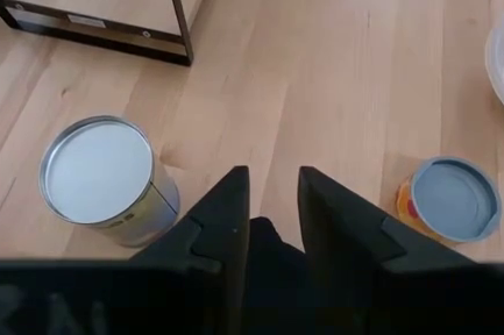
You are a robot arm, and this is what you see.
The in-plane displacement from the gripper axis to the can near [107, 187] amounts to 0.088 m left and 0.056 m down.
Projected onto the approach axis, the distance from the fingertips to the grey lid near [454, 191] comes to 0.153 m.
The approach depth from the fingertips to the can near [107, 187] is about 0.099 m.
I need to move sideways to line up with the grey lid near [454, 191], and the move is 0.150 m right.
